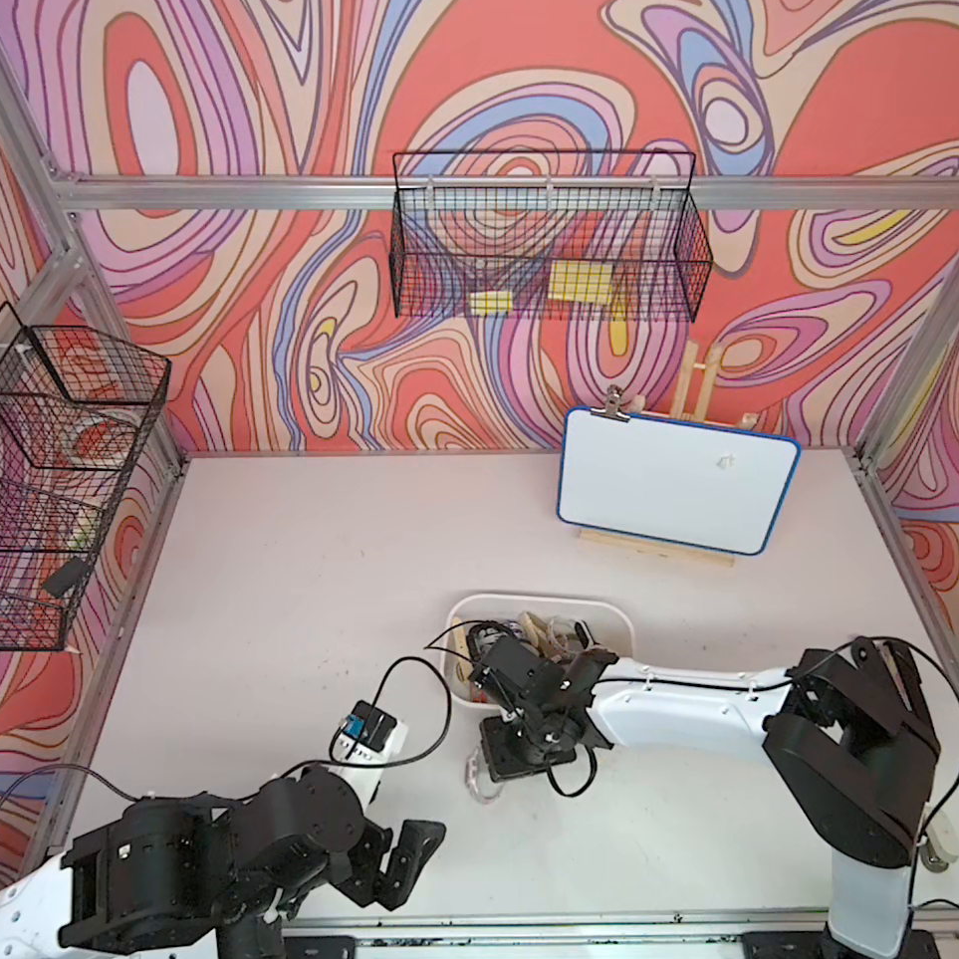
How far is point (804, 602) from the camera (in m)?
1.05
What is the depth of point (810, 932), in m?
0.77
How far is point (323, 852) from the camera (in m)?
0.47
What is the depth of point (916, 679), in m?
0.94
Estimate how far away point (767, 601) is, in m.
1.05
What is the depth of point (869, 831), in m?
0.47
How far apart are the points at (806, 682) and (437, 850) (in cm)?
34.7
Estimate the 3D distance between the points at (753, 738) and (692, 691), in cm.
7.0
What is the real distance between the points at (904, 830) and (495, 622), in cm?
55.7
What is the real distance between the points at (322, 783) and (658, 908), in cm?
49.1
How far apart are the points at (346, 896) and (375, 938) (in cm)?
24.7
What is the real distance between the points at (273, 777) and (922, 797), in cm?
43.9
